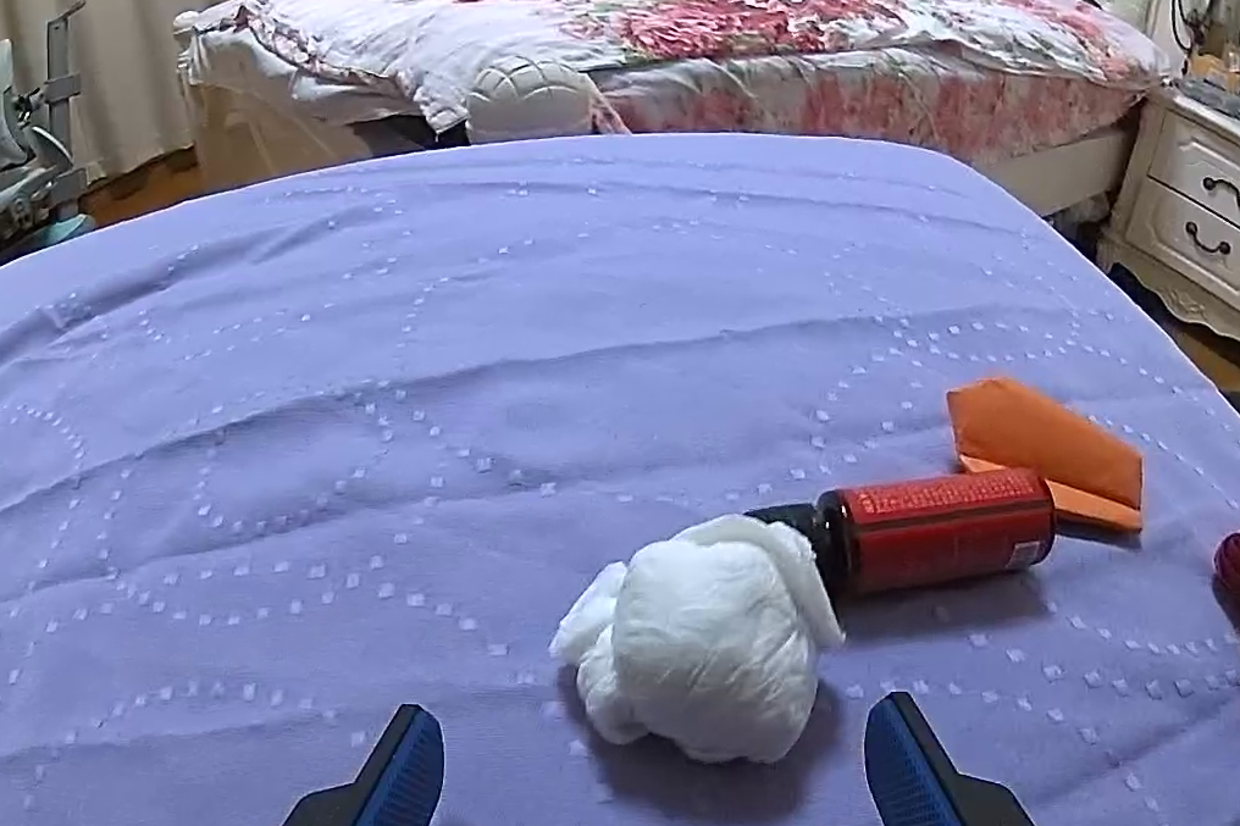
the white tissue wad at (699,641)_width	45 mm.
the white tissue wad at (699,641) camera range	116 mm.
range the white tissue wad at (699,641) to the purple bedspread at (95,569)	158 mm.
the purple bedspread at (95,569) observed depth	156 mm.
